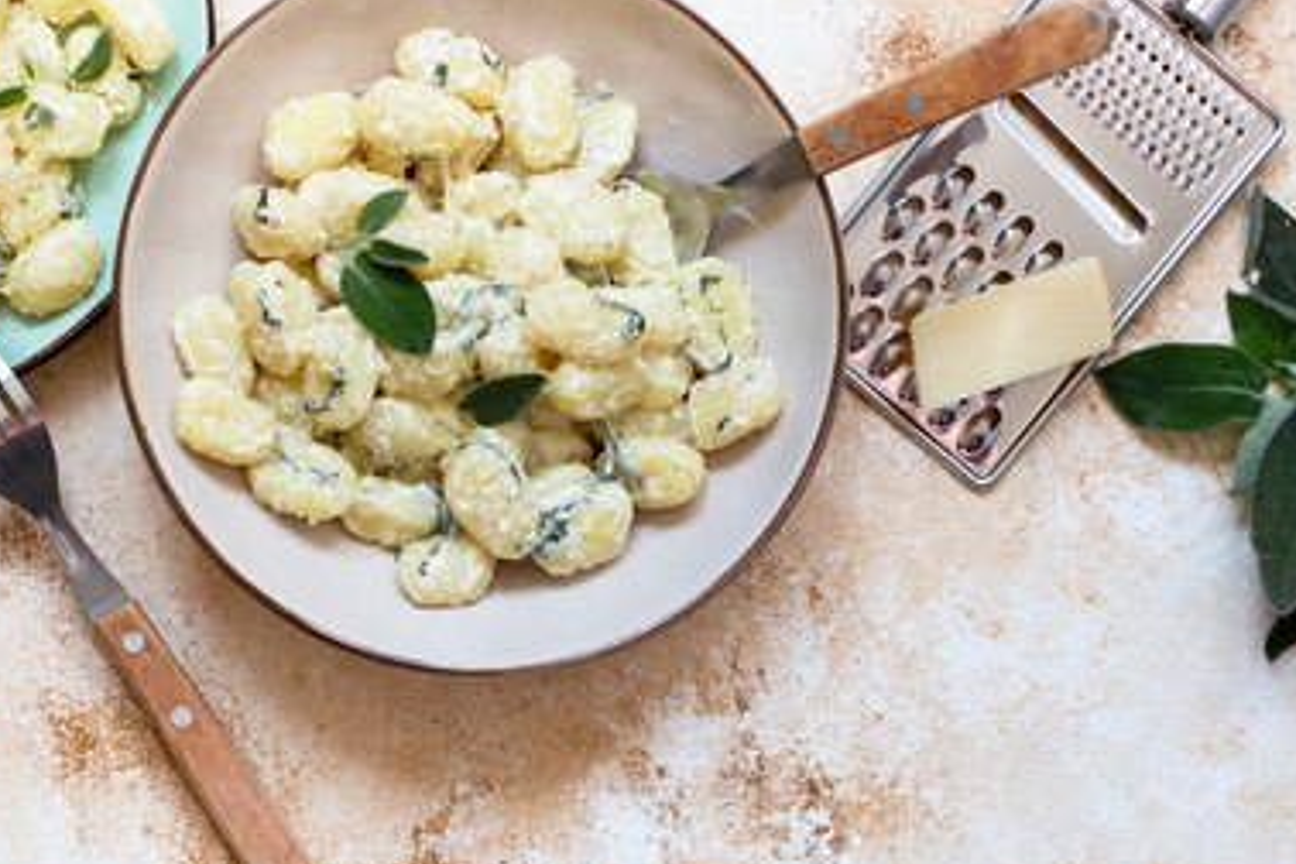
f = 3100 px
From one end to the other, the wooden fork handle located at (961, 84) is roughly 3.7 in.
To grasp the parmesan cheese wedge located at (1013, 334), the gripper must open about 1.1 in.
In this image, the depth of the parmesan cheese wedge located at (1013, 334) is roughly 37.6 in.
